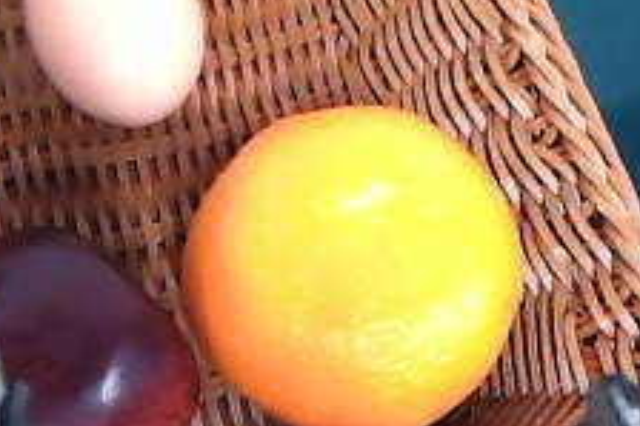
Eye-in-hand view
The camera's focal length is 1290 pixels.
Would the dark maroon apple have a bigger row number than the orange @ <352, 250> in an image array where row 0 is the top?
yes
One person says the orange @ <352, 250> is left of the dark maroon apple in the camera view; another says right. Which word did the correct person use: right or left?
right
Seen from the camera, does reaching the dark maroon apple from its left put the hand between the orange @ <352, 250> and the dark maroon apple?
no
